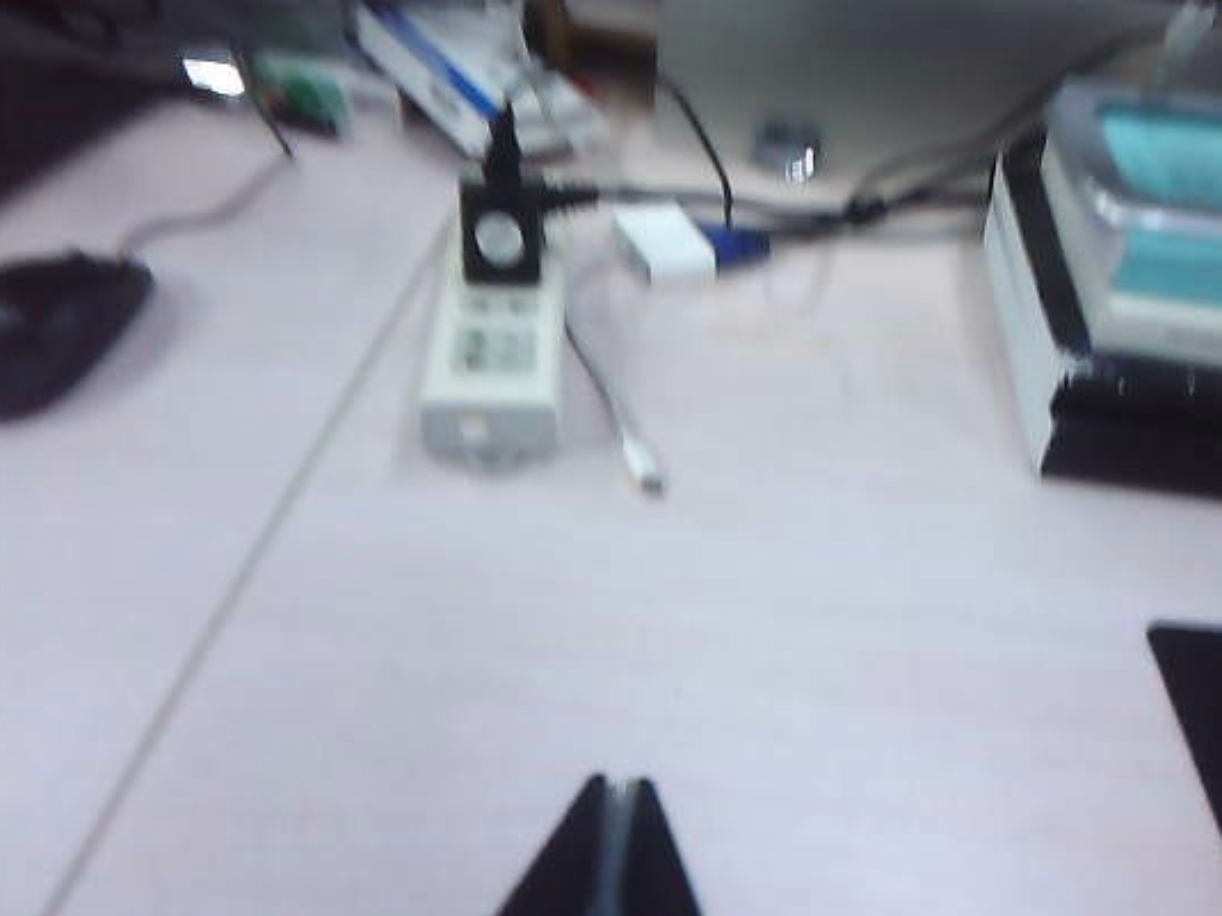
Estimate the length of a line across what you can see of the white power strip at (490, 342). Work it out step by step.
True size ≈ 5.6 cm
Edge pixels: (430, 338), (562, 348)
Apparent size = √((562 - 430)² + (348 - 338)²) = 132 px
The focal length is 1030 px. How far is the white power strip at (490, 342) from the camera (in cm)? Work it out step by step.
Distance from the camera = focal length × true size / apparent size = 1030 × 5.6 / 132 = 43.7 cm
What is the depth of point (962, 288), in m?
0.585
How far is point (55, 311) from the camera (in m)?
0.442
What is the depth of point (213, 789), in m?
0.317
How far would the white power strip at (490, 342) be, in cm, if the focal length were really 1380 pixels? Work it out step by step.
Distance from the camera = focal length × true size / apparent size = 1380 × 5.6 / 132 = 58.5 cm
